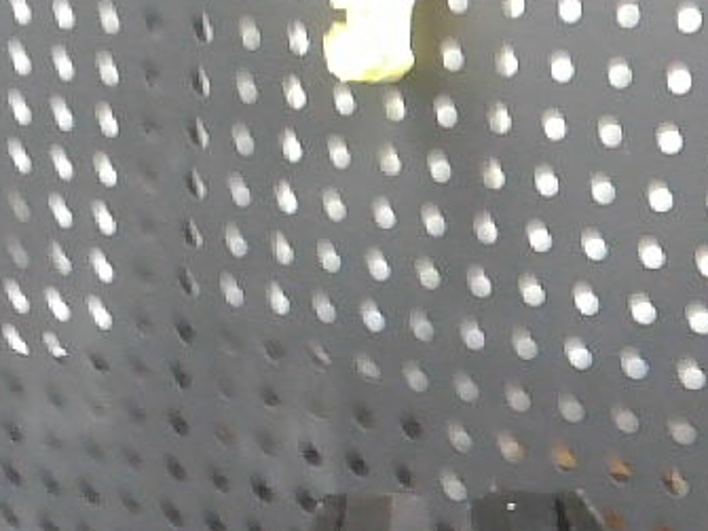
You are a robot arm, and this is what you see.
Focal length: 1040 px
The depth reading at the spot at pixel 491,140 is 30 cm.
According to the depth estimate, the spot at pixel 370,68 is 28 cm from the camera.
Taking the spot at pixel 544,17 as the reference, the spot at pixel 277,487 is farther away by 5 cm.
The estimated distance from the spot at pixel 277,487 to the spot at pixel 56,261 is 11 cm.
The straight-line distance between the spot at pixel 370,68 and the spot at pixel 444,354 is 9 cm.
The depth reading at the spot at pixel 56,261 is 36 cm.
